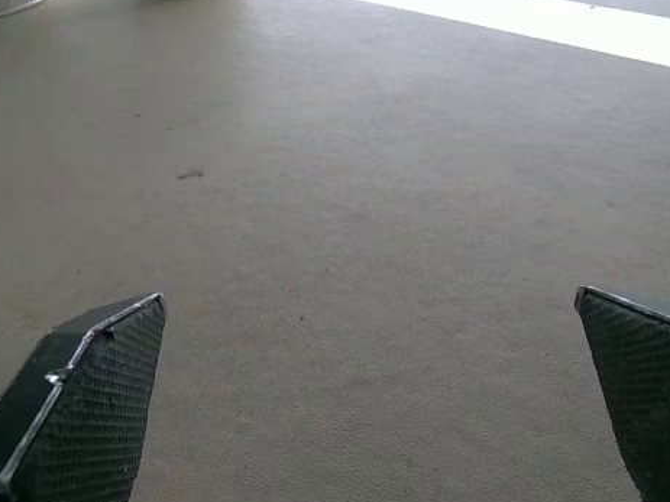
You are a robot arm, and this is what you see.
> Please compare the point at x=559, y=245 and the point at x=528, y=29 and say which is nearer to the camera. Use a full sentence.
Checking the point at x=559, y=245 against the point at x=528, y=29, the one with less depth is the point at x=559, y=245.
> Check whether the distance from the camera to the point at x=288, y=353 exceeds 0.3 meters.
No.
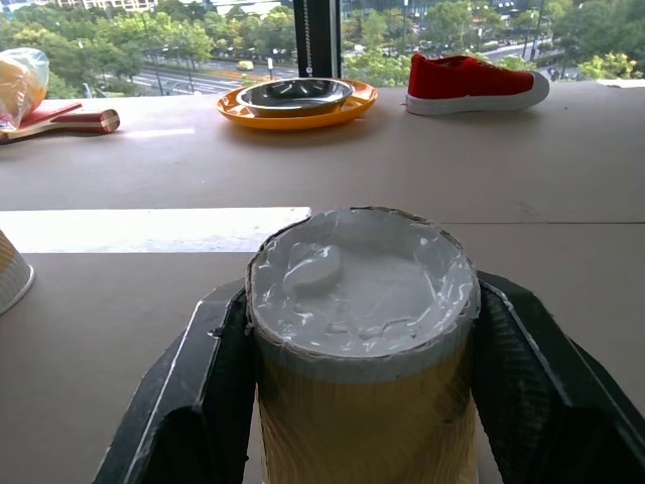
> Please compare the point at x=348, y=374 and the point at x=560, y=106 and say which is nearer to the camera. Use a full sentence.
Checking the point at x=348, y=374 against the point at x=560, y=106, the one with less depth is the point at x=348, y=374.
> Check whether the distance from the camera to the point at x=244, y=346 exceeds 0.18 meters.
No.
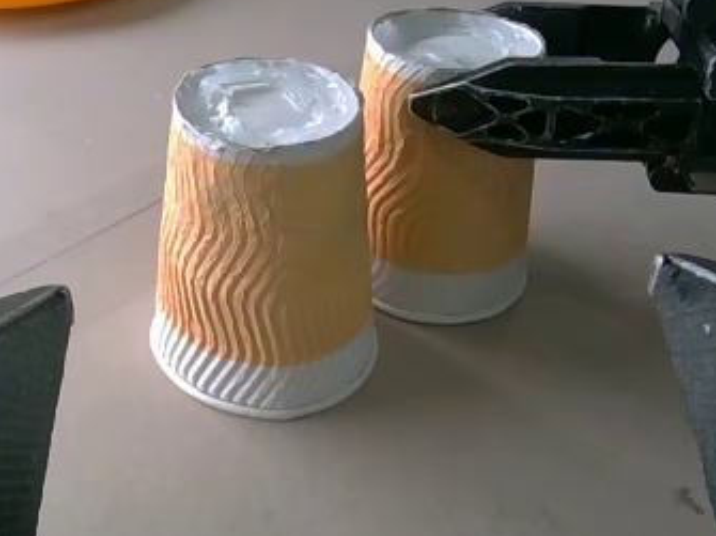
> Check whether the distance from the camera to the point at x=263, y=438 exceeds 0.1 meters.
Yes.
